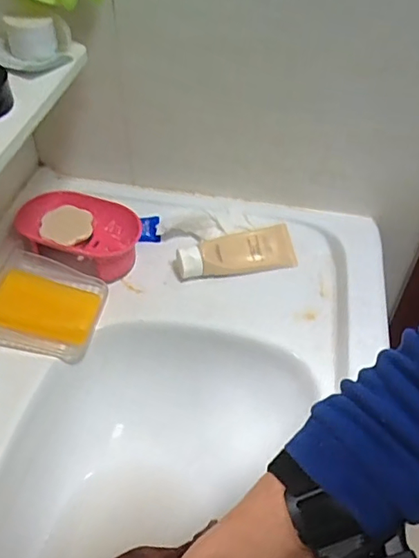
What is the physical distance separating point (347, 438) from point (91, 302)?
37.2 centimetres

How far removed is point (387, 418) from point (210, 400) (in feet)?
1.129

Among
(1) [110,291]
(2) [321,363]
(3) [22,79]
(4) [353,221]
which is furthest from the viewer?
(4) [353,221]

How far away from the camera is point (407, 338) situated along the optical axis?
338mm

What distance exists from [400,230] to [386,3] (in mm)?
327

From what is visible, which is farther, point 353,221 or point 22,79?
point 353,221

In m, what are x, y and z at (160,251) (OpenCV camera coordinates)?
(-0.065, -0.036, 0.698)

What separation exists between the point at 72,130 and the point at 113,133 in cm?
5.5

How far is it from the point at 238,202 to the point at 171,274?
15.1 centimetres

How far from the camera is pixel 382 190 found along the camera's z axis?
0.698m

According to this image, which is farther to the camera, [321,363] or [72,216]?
[72,216]

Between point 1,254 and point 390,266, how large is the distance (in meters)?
0.542

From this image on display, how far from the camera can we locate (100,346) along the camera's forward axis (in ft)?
2.059

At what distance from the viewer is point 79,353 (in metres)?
0.601

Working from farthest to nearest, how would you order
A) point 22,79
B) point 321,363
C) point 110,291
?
point 110,291
point 321,363
point 22,79

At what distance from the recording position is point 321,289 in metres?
0.675

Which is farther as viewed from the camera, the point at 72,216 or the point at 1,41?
the point at 72,216

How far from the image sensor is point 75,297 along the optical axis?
1.987ft

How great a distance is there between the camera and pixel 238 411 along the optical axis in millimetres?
621

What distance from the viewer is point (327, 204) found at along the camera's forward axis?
73.5 cm

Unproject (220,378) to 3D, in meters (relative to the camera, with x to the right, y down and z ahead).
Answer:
(0.014, 0.121, 0.627)

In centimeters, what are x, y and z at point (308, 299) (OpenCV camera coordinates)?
(12.9, 2.7, 66.4)

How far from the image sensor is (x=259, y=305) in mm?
652
